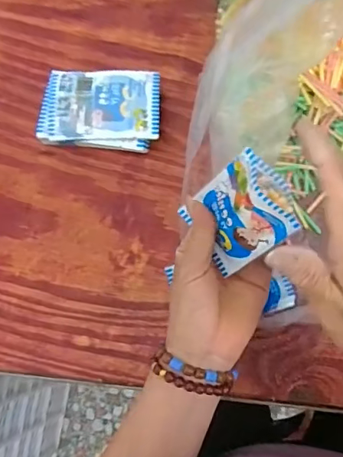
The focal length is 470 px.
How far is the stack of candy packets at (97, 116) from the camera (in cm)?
45.3
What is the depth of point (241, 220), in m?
0.322
